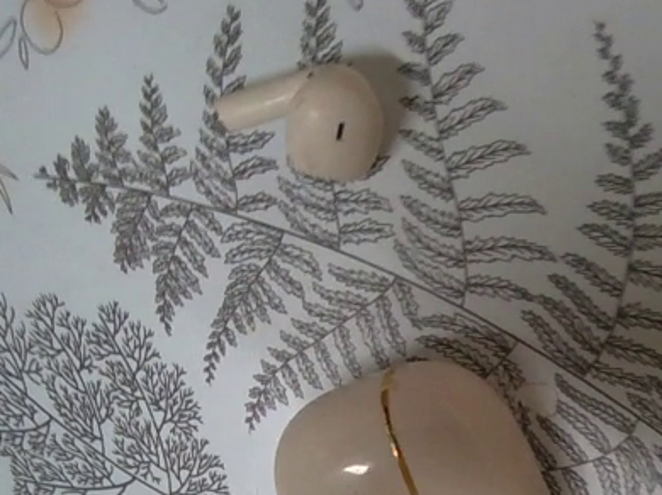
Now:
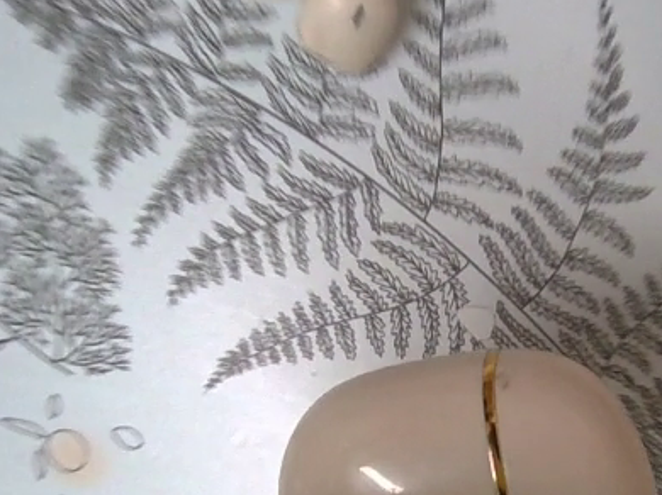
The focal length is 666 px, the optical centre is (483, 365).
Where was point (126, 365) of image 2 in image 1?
[226, 490]
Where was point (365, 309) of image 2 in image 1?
hidden
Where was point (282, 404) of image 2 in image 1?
out of view
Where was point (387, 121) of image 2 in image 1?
[403, 216]
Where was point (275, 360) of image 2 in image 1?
hidden
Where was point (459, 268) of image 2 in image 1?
[508, 349]
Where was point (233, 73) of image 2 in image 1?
[251, 205]
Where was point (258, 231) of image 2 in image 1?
[309, 349]
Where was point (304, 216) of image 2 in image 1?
[347, 326]
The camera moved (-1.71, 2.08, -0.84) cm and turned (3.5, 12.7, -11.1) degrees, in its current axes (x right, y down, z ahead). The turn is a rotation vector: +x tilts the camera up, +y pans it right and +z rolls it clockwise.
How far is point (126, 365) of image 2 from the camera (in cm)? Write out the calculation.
Same point in image 1: (226, 490)
Lens distortion: small
Corrected for the turn = (226, 490) rotated by (-3.5, -12.7, 11.1) degrees = (6, 476)
Disparity in x = 6 - 126 = -120 px
Pixels from centre = 6 - 483 = -477 px
Depth = (focal length · move right - pixels from centre · move ahead) / disparity = (666 · (-1.71) - (-477) · (-0.84)) / (-120) = (-1138.86 - 400.68) / (-120) = -1539.54 / (-120) = 12.8 cm
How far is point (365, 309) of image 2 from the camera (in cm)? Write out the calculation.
Same point in image 1: hidden, so can't triangulate
Depth ≈ 12.7 cm
